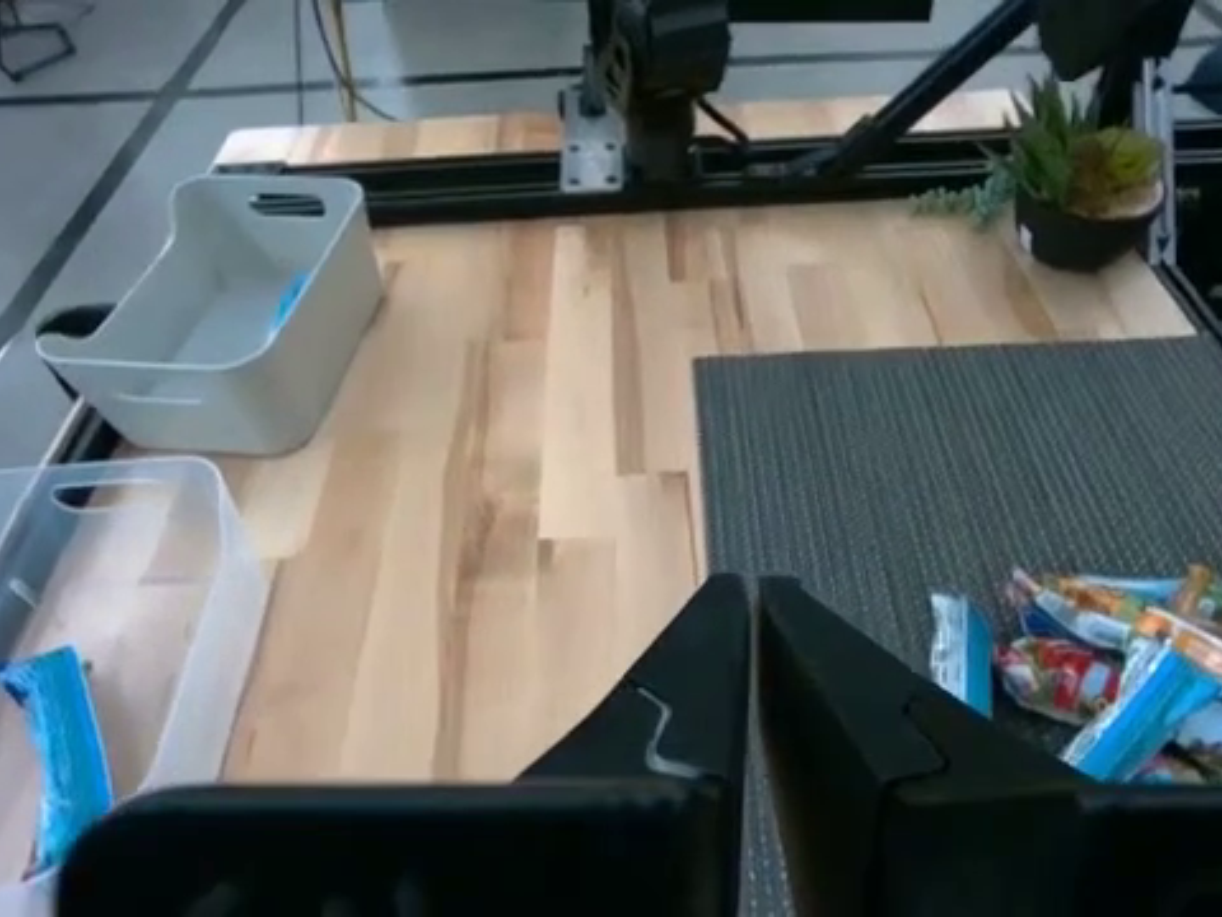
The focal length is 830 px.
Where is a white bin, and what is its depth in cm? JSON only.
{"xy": [222, 373], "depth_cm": 44.5}
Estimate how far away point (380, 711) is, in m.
0.399
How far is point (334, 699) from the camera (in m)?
0.405
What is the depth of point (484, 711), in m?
0.398
